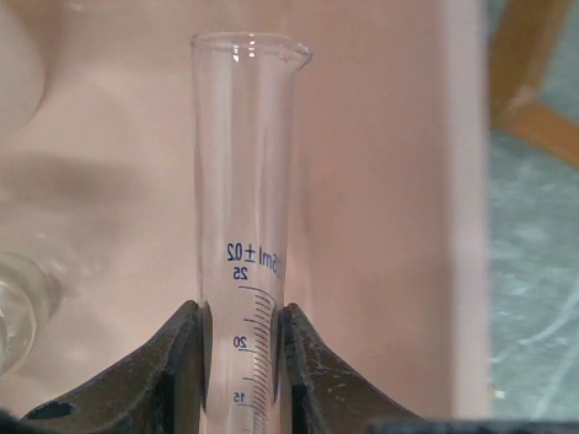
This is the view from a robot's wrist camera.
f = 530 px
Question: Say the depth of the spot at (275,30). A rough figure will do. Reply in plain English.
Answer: The range from the camera to the spot at (275,30) is 229 millimeters.

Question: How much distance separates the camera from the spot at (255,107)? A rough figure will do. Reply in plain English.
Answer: Judging by eye, the spot at (255,107) is 111 millimeters from the camera.

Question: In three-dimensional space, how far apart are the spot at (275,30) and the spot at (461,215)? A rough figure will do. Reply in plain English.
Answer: The spot at (275,30) and the spot at (461,215) are 132 millimeters apart.

